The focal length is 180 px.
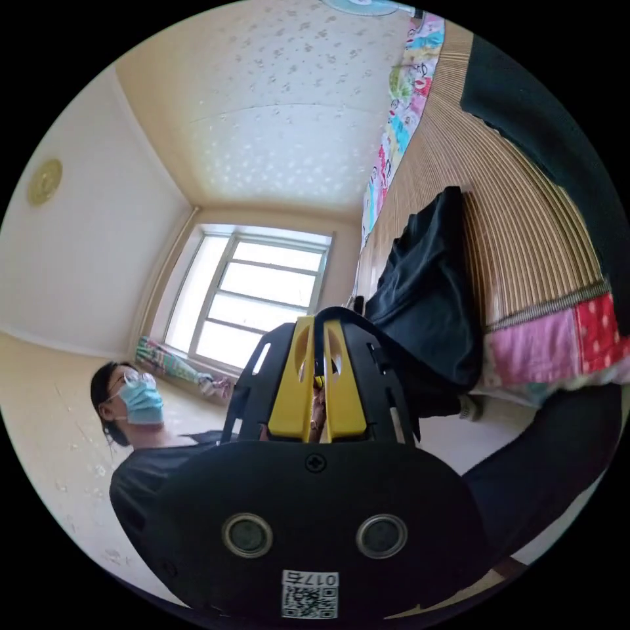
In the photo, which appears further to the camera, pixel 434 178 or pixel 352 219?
pixel 352 219

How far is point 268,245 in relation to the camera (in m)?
2.39

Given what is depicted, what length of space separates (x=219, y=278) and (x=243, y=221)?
84.2 cm

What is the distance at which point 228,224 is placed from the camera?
2175mm

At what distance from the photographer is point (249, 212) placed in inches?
86.44

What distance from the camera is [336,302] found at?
2.05m

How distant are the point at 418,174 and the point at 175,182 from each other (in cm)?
295.7

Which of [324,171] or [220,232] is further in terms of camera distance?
[220,232]

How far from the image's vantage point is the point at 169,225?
6.548 ft

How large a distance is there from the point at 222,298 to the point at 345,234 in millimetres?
1815

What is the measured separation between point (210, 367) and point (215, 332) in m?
0.46

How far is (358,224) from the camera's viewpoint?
2193 mm

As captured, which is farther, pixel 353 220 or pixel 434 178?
pixel 353 220

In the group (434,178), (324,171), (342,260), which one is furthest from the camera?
(342,260)

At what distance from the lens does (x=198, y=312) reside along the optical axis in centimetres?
223.7

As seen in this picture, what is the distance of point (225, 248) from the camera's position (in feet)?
7.63

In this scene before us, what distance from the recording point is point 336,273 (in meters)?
2.11

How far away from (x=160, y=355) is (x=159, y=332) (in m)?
0.65

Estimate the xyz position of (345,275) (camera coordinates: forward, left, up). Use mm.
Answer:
(2101, -392, 528)

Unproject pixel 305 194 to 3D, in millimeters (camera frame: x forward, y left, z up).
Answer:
(1904, 82, 1506)

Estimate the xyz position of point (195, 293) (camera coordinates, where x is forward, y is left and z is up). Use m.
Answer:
(2.286, 1.653, 0.376)

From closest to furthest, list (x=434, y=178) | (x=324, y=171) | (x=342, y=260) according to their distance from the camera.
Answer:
(x=434, y=178), (x=324, y=171), (x=342, y=260)

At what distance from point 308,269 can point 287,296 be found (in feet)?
1.49
